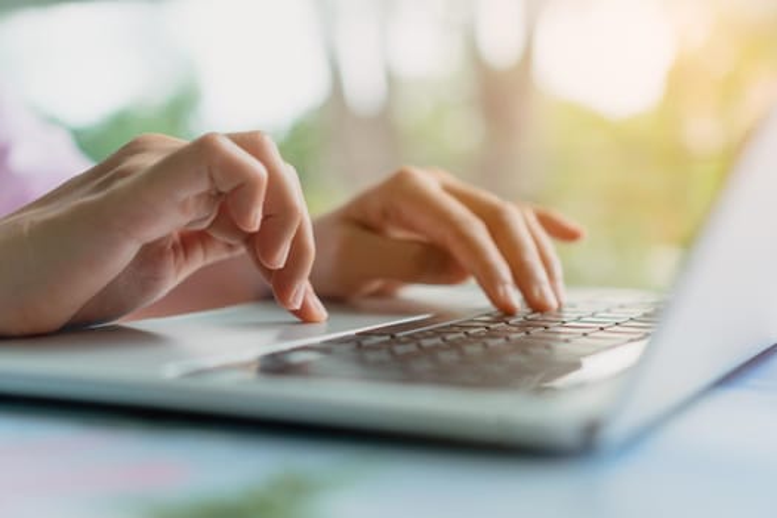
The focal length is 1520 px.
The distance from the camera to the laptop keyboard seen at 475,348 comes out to 27.1 in.
